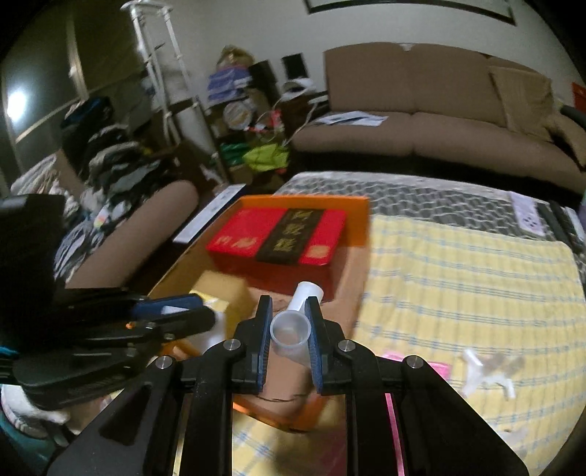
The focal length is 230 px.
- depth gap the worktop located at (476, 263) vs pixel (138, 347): 17.2 centimeters.
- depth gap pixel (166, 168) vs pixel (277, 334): 76.5 centimeters.
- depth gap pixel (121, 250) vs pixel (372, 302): 35.8 centimeters.
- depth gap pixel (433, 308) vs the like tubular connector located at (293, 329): 14.2 centimeters.
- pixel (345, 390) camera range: 6.6 centimeters.
